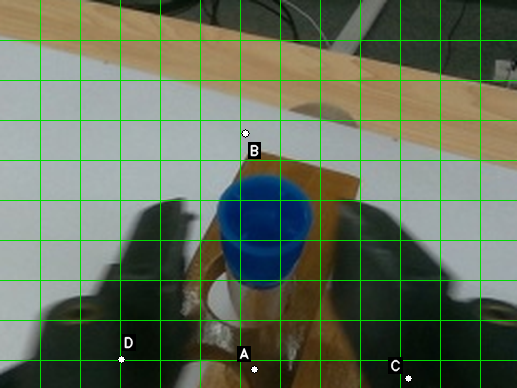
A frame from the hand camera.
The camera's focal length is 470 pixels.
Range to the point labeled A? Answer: Roughly 101 millimeters.
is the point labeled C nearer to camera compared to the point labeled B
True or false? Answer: True.
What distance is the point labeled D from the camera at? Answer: Roughly 60 millimeters.
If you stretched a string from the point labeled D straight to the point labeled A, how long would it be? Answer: Roughly 47 millimeters.
